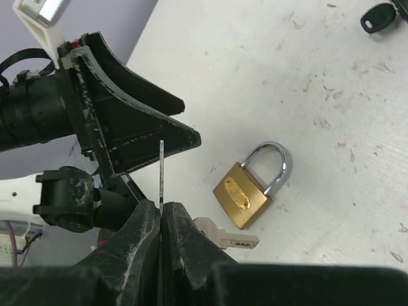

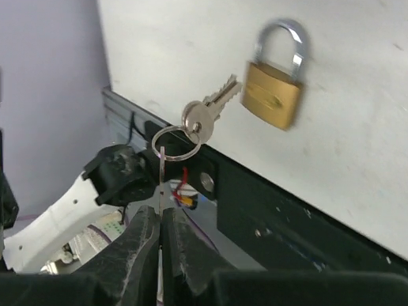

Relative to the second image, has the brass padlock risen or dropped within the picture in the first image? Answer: dropped
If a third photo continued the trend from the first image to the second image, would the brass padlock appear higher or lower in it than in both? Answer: higher
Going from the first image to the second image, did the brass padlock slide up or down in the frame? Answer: up
